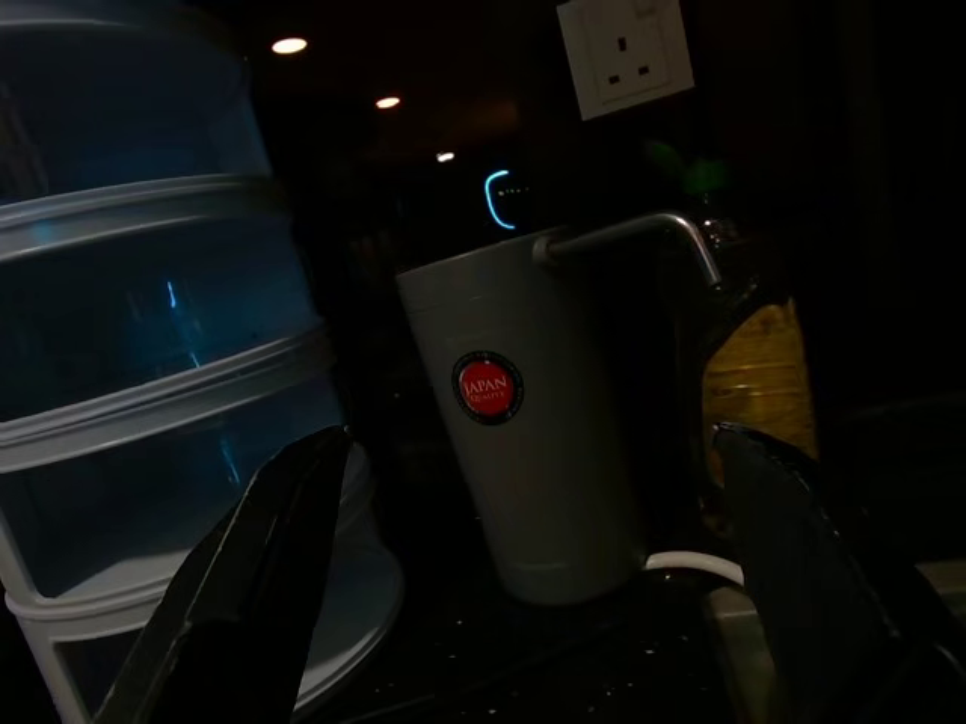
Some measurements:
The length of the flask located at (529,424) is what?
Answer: 23.2cm
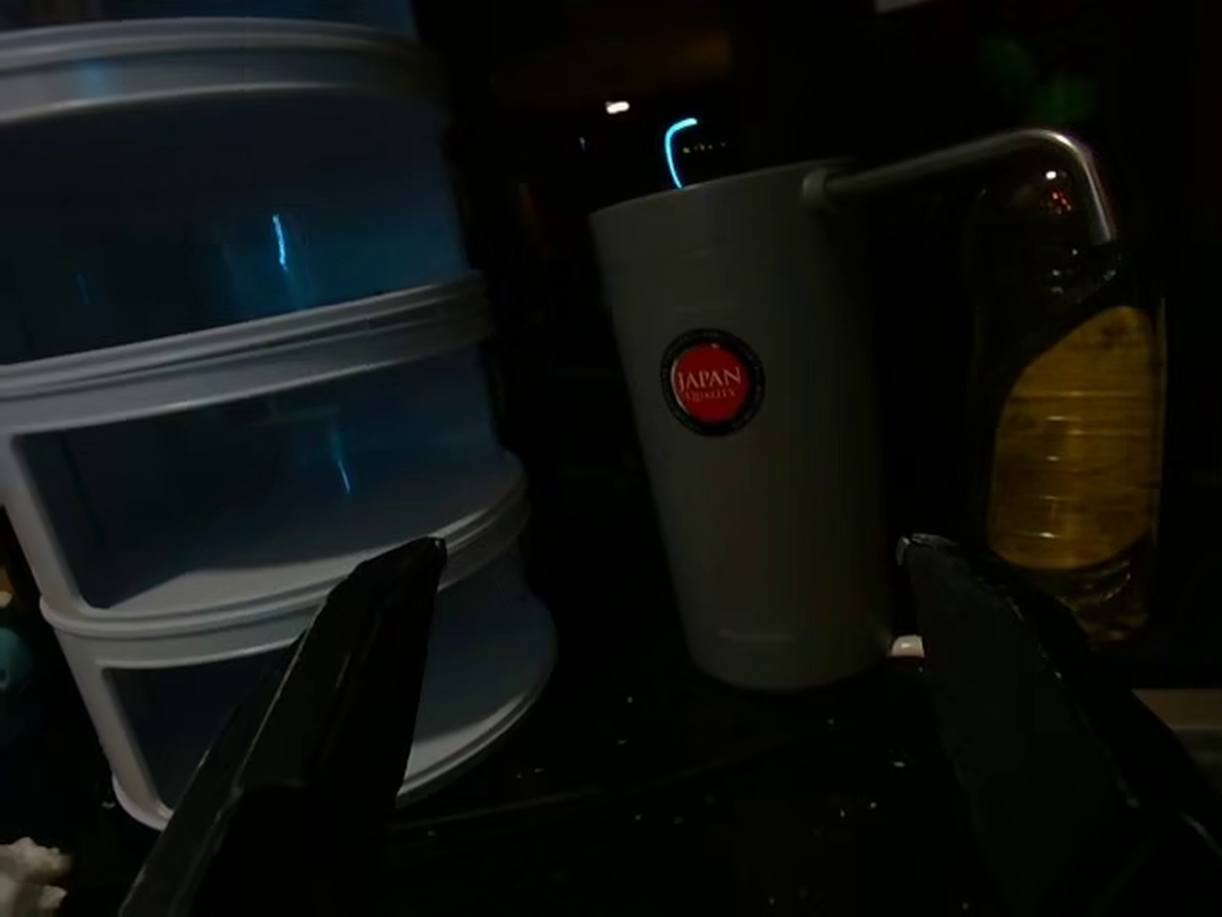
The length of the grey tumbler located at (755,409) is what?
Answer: 23.3cm
